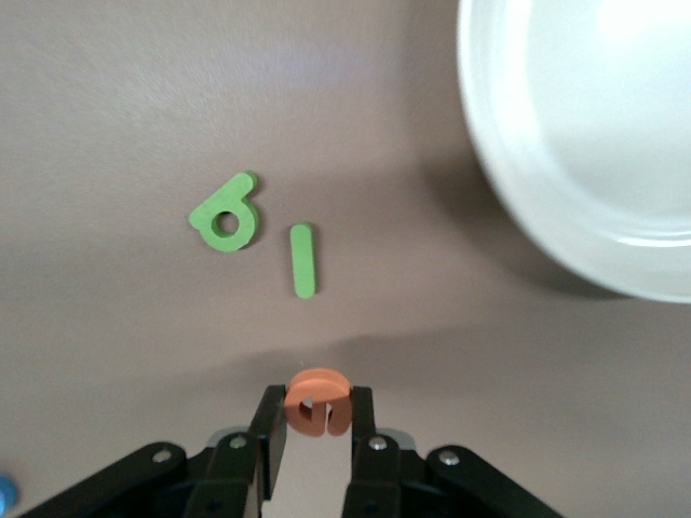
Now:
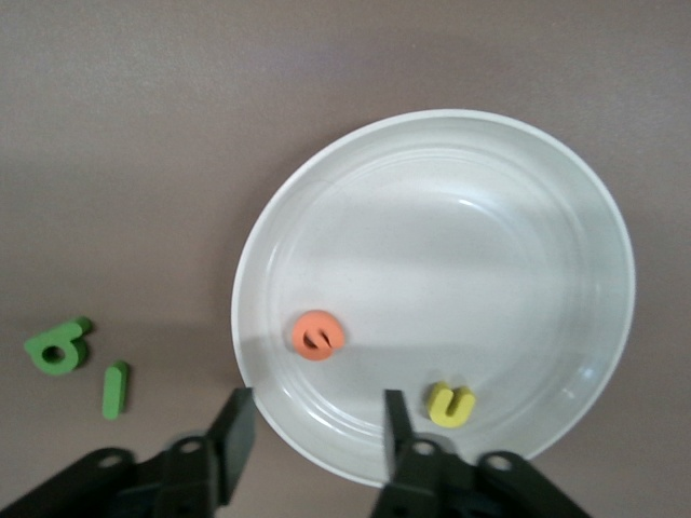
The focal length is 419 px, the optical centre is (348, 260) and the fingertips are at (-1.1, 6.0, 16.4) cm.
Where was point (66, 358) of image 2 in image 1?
[240, 226]
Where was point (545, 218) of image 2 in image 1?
out of view
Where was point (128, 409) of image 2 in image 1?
[322, 283]
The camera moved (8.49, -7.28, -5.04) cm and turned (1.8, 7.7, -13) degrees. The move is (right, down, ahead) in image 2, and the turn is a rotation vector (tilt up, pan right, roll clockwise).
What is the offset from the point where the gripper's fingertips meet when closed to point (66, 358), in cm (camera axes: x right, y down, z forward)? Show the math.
Same point in image 1: (240, 226)
Lens distortion: small
Corrected for the turn = (240, 226) rotated by (-1.8, -7.7, 13) degrees = (188, 207)
Shift in y = 207 - 358 = -151 px
Pixels from centre = 207 - 260 = -53 px
Depth = (focal length * move down - pixels from centre * move ahead) / shift = (419 * (-7.28) - (-53) * (-5.04)) / (-151) = (-3050.32 - 267.12) / (-151) = -3317.44 / (-151) = 22.0 cm
Right of the camera ~ -15.0 cm
Down from the camera ~ 5.2 cm
Offset = (right, down, depth) - fingertips = (-15.0, 5.2, 22.0) - (-1.1, 6.0, 16.4) = (-13.9, -0.8, 5.6) cm
Is that point where the fingertips would close? no
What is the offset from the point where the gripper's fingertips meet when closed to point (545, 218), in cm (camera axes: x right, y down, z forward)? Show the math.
Same point in image 1: out of view, so can't triangulate
Depth ~ 21.2 cm
Right of the camera ~ 10.1 cm
Down from the camera ~ -2.2 cm
Offset = (right, down, depth) - fingertips = (10.1, -2.2, 21.2) - (-1.1, 6.0, 16.4) = (11.2, -8.2, 4.8) cm
Is that point where the fingertips would close? no
